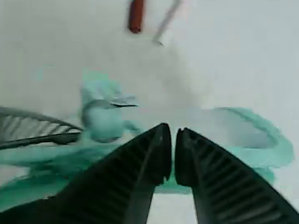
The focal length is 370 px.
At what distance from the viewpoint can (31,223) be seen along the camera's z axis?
9.0 centimetres

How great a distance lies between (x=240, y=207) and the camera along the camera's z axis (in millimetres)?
92

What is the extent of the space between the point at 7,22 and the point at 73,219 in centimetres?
31.8

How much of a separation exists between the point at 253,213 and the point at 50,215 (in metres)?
0.048

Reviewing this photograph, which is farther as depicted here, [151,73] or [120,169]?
[151,73]

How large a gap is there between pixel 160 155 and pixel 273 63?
0.906 ft

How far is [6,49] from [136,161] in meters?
0.283

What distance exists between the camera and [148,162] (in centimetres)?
12.0

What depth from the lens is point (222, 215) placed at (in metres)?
0.090

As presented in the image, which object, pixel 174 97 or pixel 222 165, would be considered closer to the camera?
pixel 222 165

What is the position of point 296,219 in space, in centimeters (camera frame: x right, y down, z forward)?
(3.4, 2.5, 8.5)

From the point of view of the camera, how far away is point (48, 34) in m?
0.366

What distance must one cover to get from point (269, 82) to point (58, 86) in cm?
20.6

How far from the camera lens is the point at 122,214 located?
95mm

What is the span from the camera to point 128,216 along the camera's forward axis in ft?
0.318

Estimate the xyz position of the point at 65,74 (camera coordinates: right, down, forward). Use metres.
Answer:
(-0.078, -0.036, 0.359)

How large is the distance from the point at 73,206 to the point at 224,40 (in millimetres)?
309

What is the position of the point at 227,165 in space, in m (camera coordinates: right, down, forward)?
(0.024, 0.016, 0.114)

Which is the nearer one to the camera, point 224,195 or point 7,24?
point 224,195

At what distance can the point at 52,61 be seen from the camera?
36.1cm

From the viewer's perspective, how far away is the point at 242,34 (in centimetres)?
37.6
